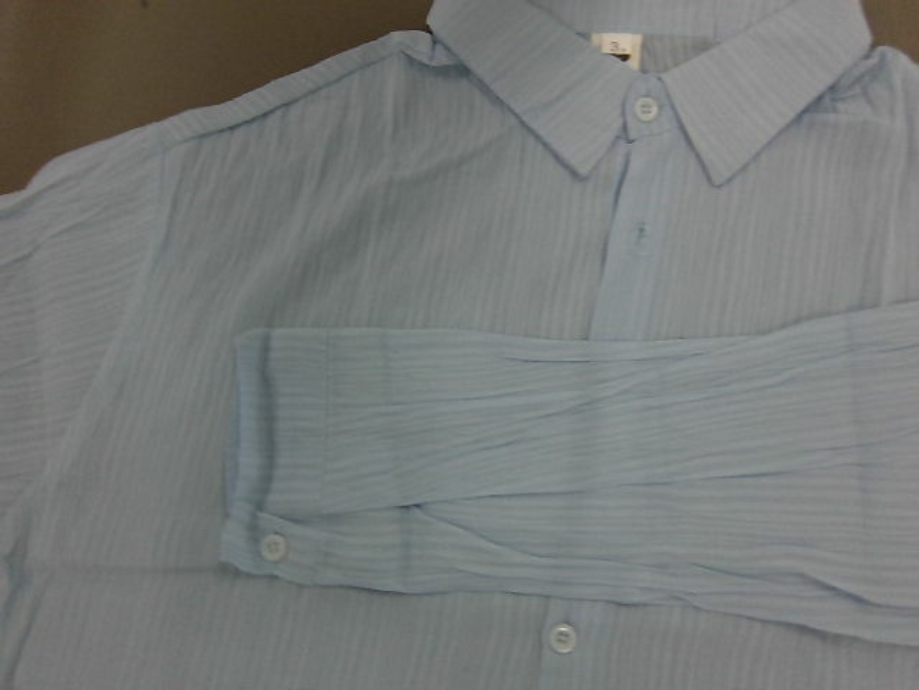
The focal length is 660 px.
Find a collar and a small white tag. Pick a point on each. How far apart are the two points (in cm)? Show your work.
Collar: pixel (738, 92), depth ≈ 33.0 cm
Small white tag: pixel (623, 46), depth ≈ 34.2 cm
Offset across the image ≈ 6.1 cm
Depth offset = 34.2 − 33.0 = 1.2 cm
Straight-line distance = √(offset across the image² + depth offset²) = √(6.1² + 1.2²) = 6.2 cm
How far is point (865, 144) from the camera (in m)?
0.322
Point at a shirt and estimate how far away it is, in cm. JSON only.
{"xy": [543, 243], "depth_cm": 32.9}
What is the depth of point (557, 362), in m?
0.317
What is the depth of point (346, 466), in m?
0.317
